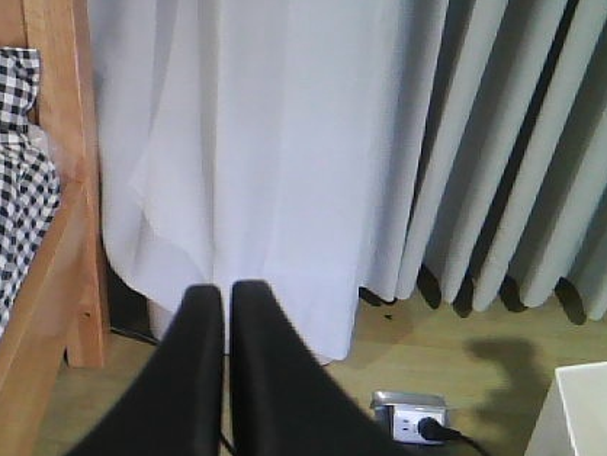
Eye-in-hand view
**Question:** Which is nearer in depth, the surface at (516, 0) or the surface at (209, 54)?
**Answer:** The surface at (209, 54), by the look of it.

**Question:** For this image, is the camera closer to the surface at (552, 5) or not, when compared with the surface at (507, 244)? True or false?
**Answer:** True.

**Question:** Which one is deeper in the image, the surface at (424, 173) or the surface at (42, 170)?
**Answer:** The surface at (424, 173) is farther.

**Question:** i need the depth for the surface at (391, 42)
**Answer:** Estimated at 95.2 cm.

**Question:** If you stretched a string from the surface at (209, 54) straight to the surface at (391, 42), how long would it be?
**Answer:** It comes to 24.1 cm.

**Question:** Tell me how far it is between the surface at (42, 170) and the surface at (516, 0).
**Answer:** roughly 72.7 cm

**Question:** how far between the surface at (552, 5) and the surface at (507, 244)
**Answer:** approx 44.2 cm

